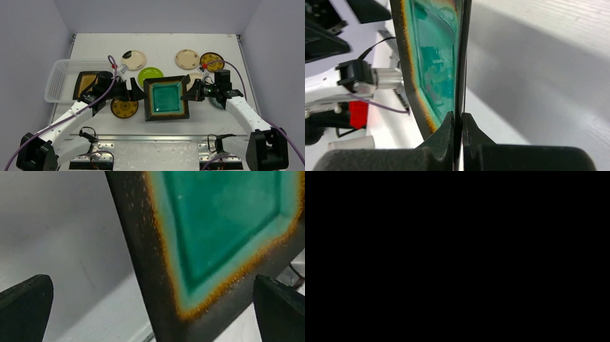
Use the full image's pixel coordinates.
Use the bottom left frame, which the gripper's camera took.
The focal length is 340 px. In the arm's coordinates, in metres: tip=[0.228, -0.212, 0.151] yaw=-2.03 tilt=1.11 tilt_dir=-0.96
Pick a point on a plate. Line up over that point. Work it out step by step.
Plate: pixel (232, 179)
Where the gripper would land: (17, 270)
Gap right in the picture ≈ 0.087 m
Gap up in the picture ≈ 0.060 m
Picture right, in the arm's axes = (cos(yaw), sin(yaw)) = (cos(-2.03), sin(-2.03)) = (-0.443, -0.896)
Picture up, in the arm's axes = (-sin(yaw), cos(yaw)) = (0.896, -0.443)
Move = gap right · picture right + gap up · picture up = 0.087 · (-0.443, -0.896) + 0.060 · (0.896, -0.443) = (0.015, -0.105) m
Target = tip + move = (0.228, -0.212) + (0.015, -0.105) = (0.243, -0.317) m
Distance to move = √(0.015² + (-0.105)²) = 0.106 m
Lined up before moving (within 0.02 m)? 0.106 ≥ 0.02, so no
